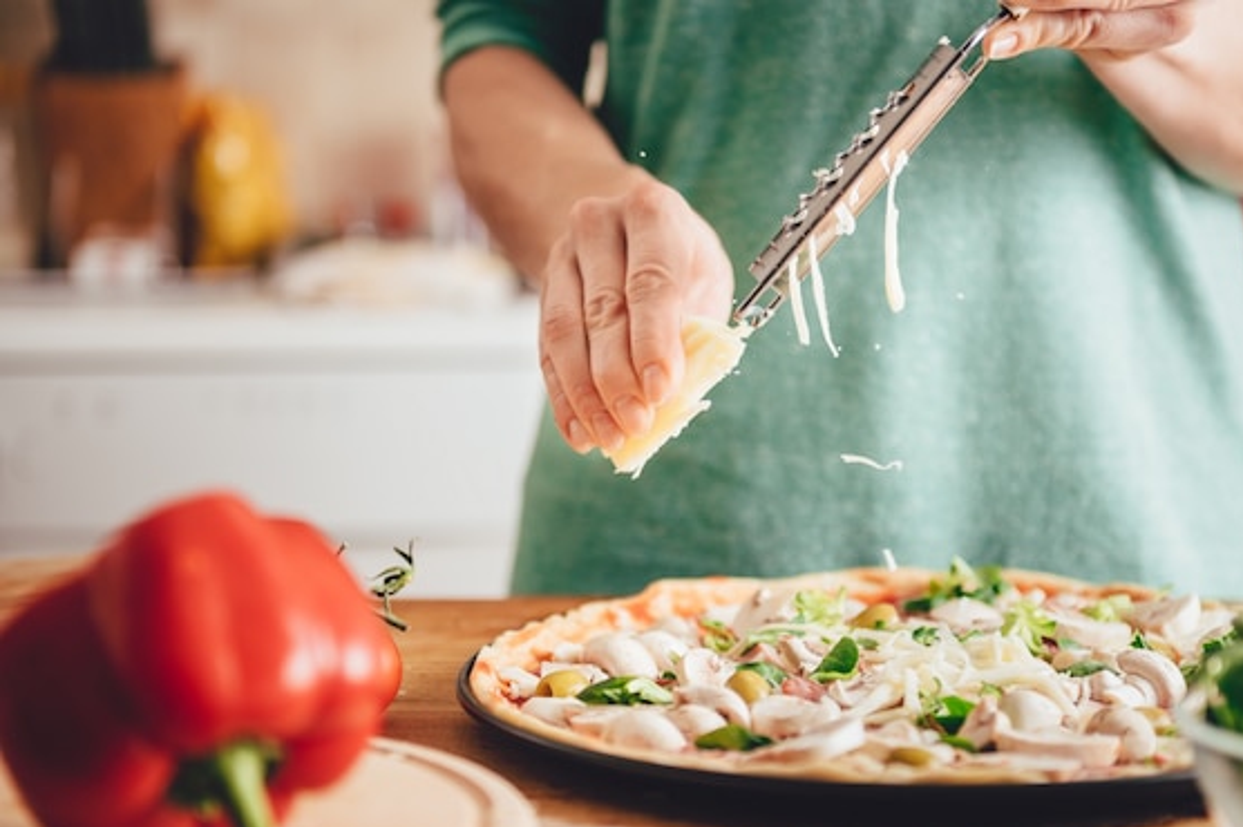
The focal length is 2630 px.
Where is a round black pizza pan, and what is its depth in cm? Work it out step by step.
Position in the image: (839, 792)
Edge pixels: (463, 705), (1201, 812)
Size in pixels = √((1201 − 463)² + (812 − 705)²) = 746 px
Real size ≈ 25.5 cm
Depth = focal length × real size ÷ size in pixels = 2630 × 25.5 ÷ 746 = 89.9 cm
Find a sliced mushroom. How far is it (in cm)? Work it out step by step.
Position in the image: (1063, 745)
Edge pixels: (995, 738), (1116, 752)
Size in pixels = √((1116 − 995)² + (752 − 738)²) = 122 px
Real size ≈ 4.2 cm
Depth = focal length × real size ÷ size in pixels = 2630 × 4.2 ÷ 122 = 90.5 cm
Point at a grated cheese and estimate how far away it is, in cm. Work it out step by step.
Position in the image: (893, 233)
Edge pixels: (886, 153), (895, 311)
Size in pixels = √((895 − 886)² + (311 − 153)²) = 158 px
Real size ≈ 7.0 cm
Depth = focal length × real size ÷ size in pixels = 2630 × 7.0 ÷ 158 = 116.5 cm
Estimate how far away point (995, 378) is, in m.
1.380
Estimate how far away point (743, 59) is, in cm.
140.1
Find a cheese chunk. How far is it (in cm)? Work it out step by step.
Position in the image: (691, 390)
Edge pixels: (627, 472), (729, 327)
Size in pixels = √((729 − 627)² + (472 − 327)²) = 177 px
Real size ≈ 7.5 cm
Depth = focal length × real size ÷ size in pixels = 2630 × 7.5 ÷ 177 = 111.4 cm
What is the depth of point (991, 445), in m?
1.378
